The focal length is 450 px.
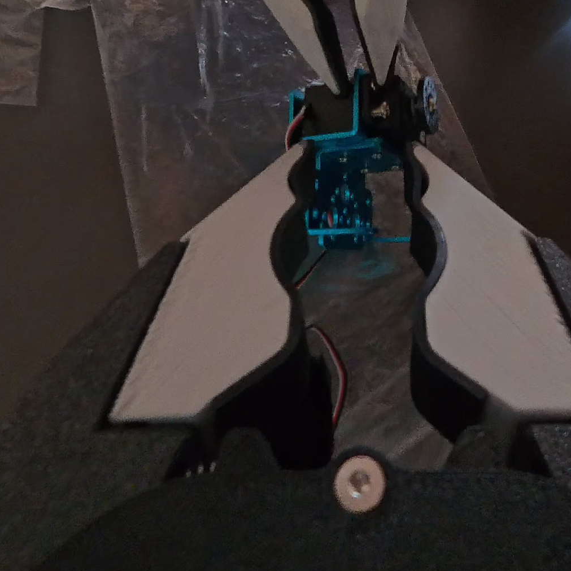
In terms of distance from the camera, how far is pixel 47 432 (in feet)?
0.24

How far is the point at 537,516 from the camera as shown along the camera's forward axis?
0.168 ft

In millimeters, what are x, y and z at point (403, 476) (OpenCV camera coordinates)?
(14, 21, 56)

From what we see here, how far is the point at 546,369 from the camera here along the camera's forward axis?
0.07m

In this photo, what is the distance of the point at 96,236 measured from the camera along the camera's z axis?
0.575ft

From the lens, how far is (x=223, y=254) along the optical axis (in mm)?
94

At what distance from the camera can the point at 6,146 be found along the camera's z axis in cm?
17.4

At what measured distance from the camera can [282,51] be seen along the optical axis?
21.5 cm

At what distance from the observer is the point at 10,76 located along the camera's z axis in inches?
7.06

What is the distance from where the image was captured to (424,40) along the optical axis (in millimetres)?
245
